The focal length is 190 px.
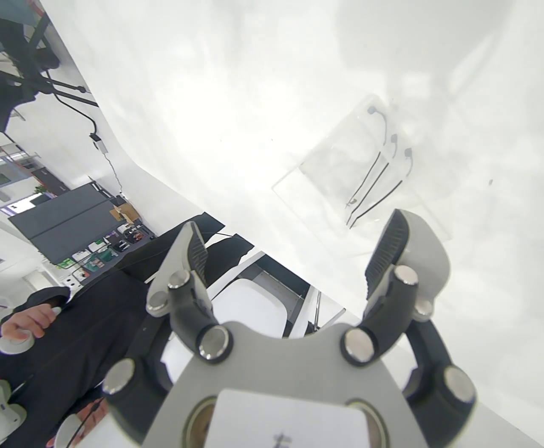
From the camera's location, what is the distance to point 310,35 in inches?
4.70

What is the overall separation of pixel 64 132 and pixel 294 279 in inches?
176.79

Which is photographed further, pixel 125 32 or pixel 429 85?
pixel 125 32

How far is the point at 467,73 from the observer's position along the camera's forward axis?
0.095 metres

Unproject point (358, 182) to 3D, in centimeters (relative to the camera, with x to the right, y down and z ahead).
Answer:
(6.0, -2.3, 16.4)

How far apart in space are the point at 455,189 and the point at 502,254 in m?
0.062

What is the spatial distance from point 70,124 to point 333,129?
4122 mm

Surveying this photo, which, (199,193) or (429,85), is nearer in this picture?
(429,85)

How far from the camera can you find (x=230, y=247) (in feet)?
3.248

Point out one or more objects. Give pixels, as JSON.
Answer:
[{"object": "clear plastic tray", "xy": [332, 165]}]

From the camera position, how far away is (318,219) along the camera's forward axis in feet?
0.721

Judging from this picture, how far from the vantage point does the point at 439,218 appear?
5.69 inches

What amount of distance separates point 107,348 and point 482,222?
0.945m

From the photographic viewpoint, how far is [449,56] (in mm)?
94

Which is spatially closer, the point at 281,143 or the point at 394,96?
the point at 394,96

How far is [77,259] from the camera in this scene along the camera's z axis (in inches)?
158.05

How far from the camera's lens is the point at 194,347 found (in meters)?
0.062

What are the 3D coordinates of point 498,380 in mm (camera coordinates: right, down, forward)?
(249, 203, 221)
